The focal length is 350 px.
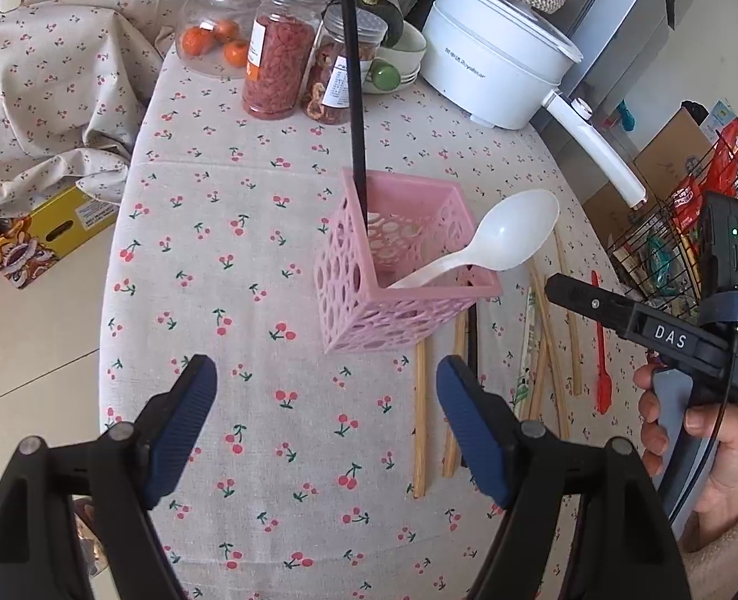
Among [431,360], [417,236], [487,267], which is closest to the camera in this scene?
[487,267]

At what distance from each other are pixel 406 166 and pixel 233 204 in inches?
7.22

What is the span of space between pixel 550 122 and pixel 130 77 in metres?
0.745

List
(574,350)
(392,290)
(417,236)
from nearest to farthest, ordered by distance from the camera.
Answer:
(392,290) < (417,236) < (574,350)

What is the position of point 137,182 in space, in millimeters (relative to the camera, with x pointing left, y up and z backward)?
(185, 93, -221)

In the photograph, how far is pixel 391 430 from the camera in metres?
0.225

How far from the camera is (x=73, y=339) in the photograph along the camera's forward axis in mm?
401

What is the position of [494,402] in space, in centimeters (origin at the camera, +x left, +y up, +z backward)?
(-3.7, -3.0, -9.2)

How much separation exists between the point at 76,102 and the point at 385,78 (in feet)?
1.354

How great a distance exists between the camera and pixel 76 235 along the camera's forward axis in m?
0.426

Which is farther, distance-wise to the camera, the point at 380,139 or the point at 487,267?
the point at 380,139

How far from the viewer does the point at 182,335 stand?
0.650ft

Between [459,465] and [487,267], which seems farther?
[459,465]

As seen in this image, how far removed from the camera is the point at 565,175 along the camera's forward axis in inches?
44.58

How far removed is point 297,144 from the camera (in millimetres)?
297

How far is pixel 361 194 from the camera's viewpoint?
0.568 ft

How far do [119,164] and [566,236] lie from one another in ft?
2.095

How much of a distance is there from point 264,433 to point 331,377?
2.28 inches

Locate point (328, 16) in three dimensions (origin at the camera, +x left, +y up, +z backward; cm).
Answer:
(2.7, 24.4, -22.3)

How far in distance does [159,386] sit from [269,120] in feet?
0.865

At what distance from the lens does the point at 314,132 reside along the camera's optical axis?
12.29 inches

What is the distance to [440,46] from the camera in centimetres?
36.7
